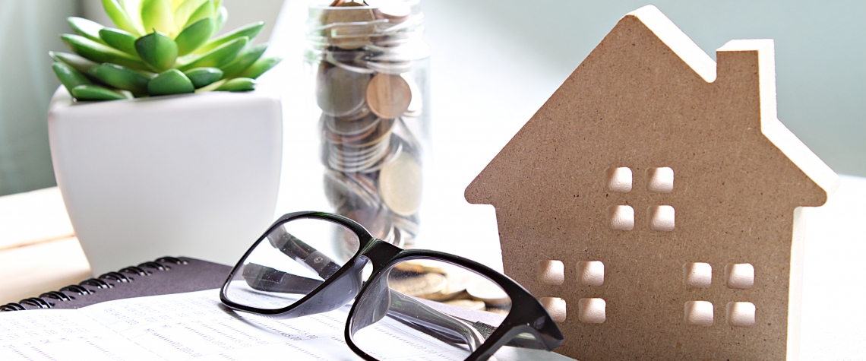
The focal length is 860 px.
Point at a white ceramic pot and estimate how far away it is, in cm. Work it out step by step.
Position in the image: (166, 173)
Endpoints: (57, 178), (279, 169)
Size in pixels = sqrt((279 - 57)^2 + (178 - 169)^2) = 222 px
Physical size ≈ 8.7 cm
Depth = focal length * physical size / size in pixels = 860 * 8.7 / 222 = 33.7 cm
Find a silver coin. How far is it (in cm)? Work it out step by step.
Position in the image: (401, 185)
Endpoints: (401, 153), (401, 215)
Size in pixels = 215 - 153 = 62 px
Physical size ≈ 2.6 cm
Depth = focal length * physical size / size in pixels = 860 * 2.6 / 62 = 36.1 cm
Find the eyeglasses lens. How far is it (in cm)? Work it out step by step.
Position in the image: (427, 311)
Endpoints: (352, 321), (510, 301)
Size in pixels = sqrt((510 - 352)^2 + (321 - 301)^2) = 159 px
Physical size ≈ 4.7 cm
Depth = focal length * physical size / size in pixels = 860 * 4.7 / 159 = 25.4 cm
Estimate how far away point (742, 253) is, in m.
0.223
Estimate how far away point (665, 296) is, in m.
0.233
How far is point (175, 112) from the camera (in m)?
0.330
